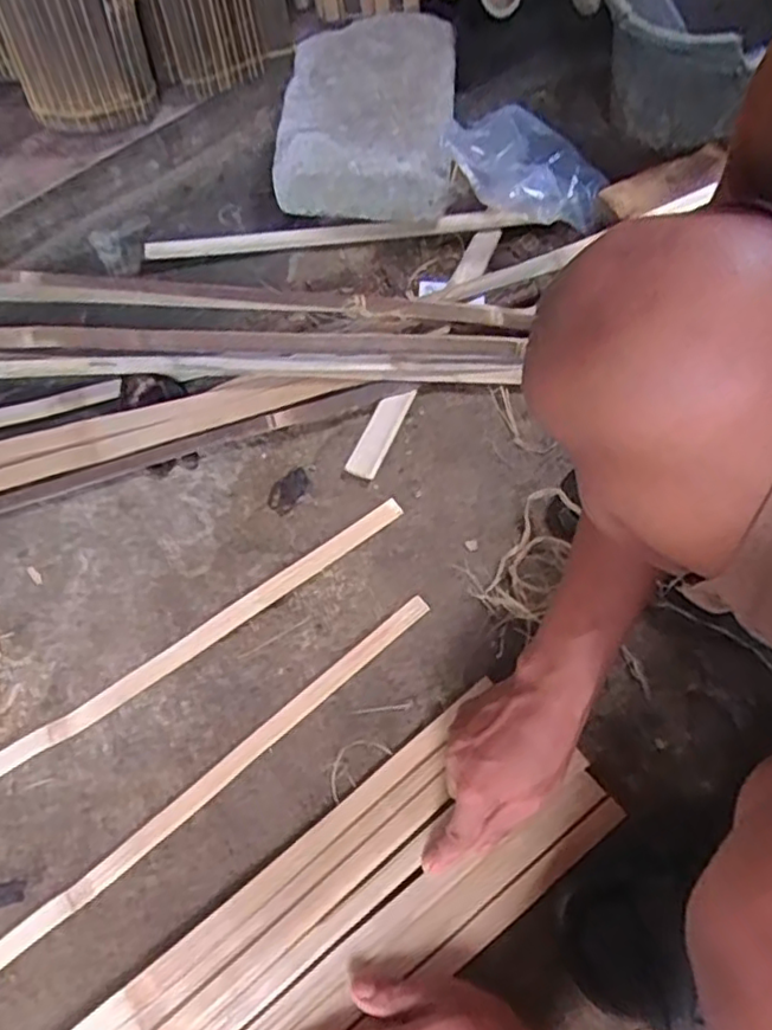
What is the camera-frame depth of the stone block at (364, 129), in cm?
88.9
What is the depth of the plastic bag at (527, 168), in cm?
82.6
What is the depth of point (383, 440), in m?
0.72
